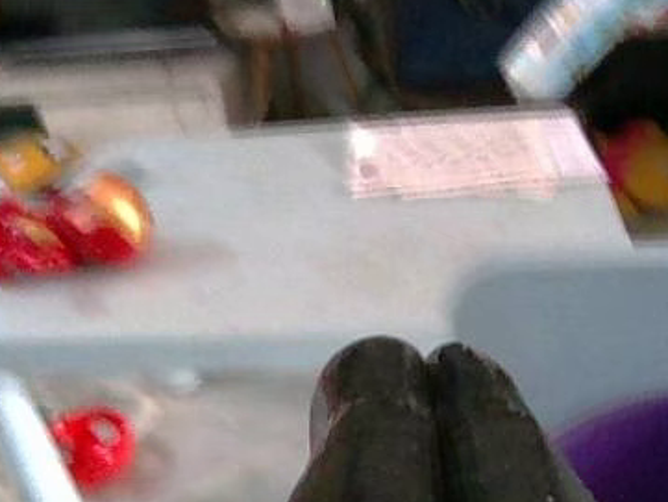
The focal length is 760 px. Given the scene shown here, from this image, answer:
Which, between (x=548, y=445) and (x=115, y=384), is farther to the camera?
(x=115, y=384)

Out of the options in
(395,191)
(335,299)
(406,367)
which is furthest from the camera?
(395,191)

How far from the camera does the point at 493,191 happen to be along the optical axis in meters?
0.895

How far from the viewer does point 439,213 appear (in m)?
0.868

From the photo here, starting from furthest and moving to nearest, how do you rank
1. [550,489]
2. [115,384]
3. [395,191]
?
1. [115,384]
2. [395,191]
3. [550,489]

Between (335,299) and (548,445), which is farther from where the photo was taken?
(335,299)

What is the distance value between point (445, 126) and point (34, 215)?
547 mm

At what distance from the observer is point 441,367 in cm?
8.7

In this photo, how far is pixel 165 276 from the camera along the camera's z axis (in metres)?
0.816

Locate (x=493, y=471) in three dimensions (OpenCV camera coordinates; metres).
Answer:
(0.014, 0.020, 0.065)

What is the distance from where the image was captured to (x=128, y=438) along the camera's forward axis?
46.64 inches

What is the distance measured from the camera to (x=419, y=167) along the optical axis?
0.963 m

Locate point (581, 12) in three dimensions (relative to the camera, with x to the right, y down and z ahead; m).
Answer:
(0.383, -0.367, 1.178)

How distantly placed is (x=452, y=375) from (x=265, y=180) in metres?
0.910

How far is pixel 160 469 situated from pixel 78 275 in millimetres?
465

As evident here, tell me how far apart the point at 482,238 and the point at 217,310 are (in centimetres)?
29.5

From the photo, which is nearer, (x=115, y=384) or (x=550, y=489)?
(x=550, y=489)

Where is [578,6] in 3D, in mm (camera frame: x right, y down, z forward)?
(378, -377, 1182)

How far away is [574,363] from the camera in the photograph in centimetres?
45.4

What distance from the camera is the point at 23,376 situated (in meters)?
0.802

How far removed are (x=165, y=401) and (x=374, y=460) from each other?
1305 millimetres

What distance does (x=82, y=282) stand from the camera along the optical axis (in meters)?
0.823

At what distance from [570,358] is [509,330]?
4.2 centimetres
